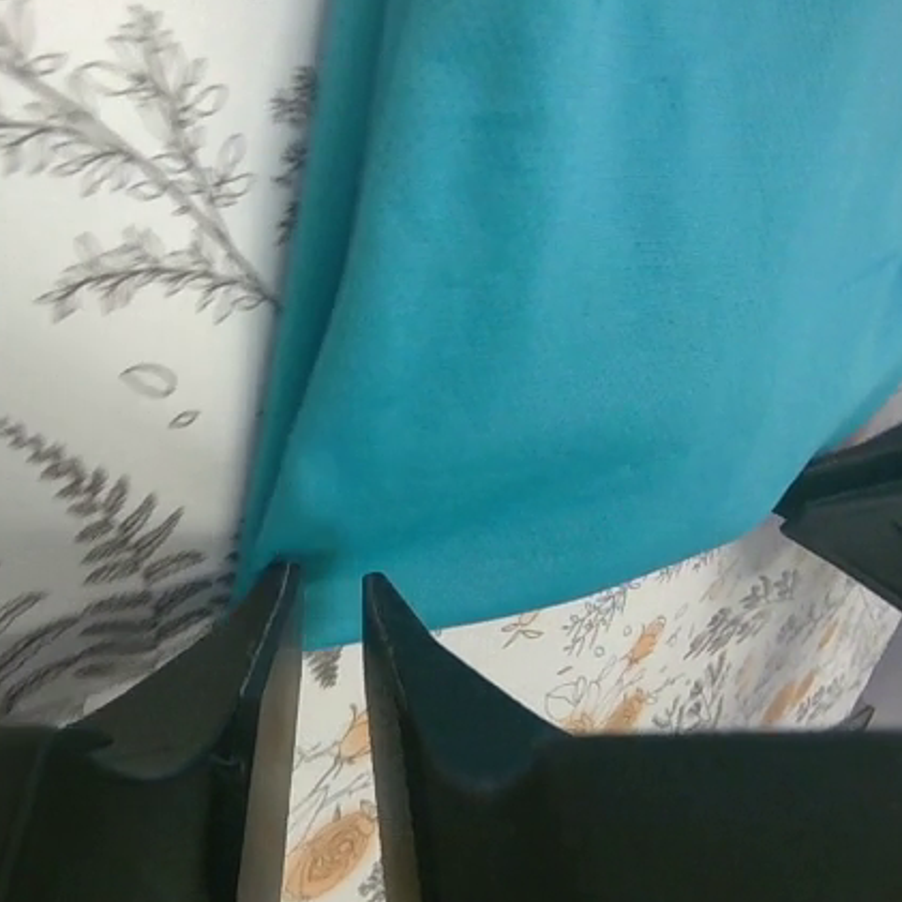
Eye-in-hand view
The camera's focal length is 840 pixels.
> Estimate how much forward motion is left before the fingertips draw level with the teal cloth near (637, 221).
4.4 centimeters
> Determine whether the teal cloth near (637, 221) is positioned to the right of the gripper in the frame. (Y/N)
Y
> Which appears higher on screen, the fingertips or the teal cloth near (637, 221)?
the teal cloth near (637, 221)
